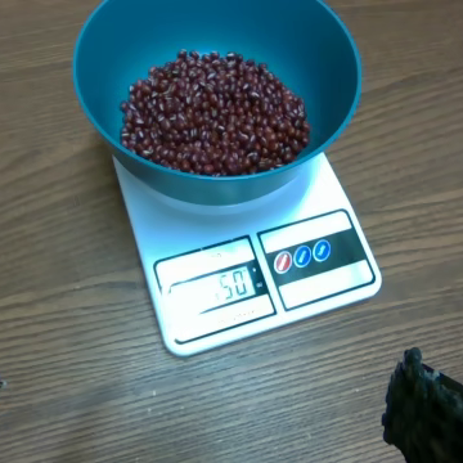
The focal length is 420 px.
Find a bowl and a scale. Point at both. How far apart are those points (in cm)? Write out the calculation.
Bowl: pixel (283, 32), depth ≈ 29.3 cm
Scale: pixel (261, 263), depth ≈ 27.9 cm
Gap in the image plane ≈ 16.2 cm
Depth gap = 29.3 - 27.9 = 1.4 cm
Distance = √(gap in the image plane² + depth gap²) = √(16.2² + 1.4²) = 16.3 cm
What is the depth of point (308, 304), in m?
0.273
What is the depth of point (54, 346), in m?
0.271
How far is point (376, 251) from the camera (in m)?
0.307
